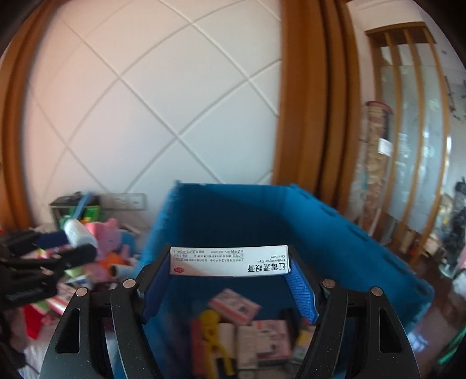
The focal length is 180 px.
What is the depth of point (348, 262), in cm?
29.7
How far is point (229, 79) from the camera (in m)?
0.635
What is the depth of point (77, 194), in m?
0.600
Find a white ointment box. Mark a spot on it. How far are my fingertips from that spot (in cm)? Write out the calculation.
Where the fingertips would meet: pixel (231, 248), depth ≈ 12.9 cm
White ointment box: pixel (230, 261), depth ≈ 10.5 cm
Forward = object depth - fingertip depth = 10.5 - 12.9 = -2.4 cm
Right of the fingertips ≈ 0.0 cm
Down from the fingertips ≈ 0.1 cm
Straight-line distance = √(forward² + right² + down²) = √((-2.4)² + 0.0² + 0.1²) = 2.4 cm
